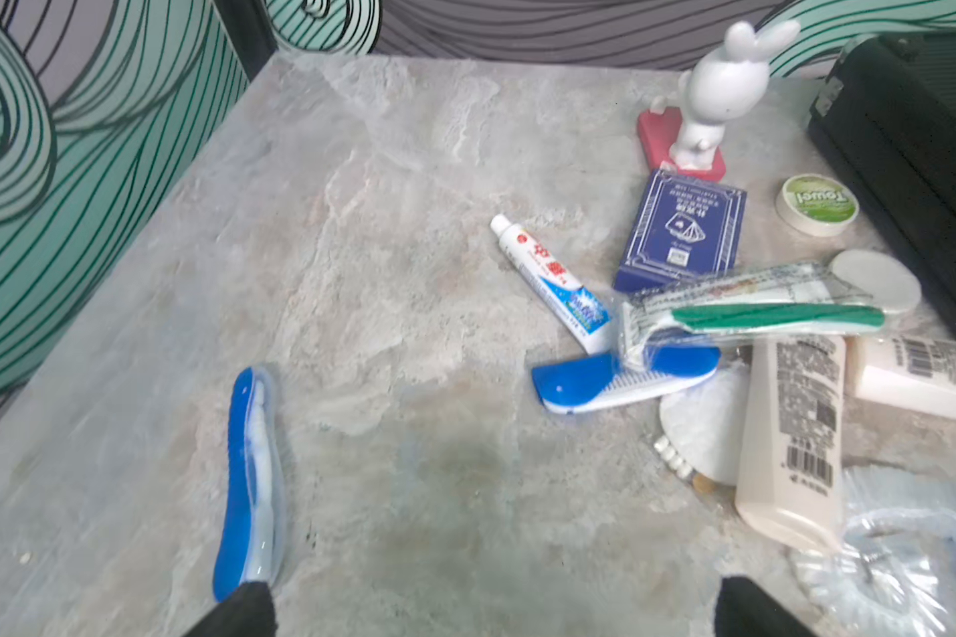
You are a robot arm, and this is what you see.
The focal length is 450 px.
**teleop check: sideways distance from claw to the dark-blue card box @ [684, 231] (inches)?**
4.5 inches right

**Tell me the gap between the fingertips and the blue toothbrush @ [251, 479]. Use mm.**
around 157 millimeters

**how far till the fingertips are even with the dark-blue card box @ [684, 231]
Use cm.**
around 20.3 centimeters

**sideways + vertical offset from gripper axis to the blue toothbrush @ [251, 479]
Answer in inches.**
4.3 inches left, 2.3 inches down

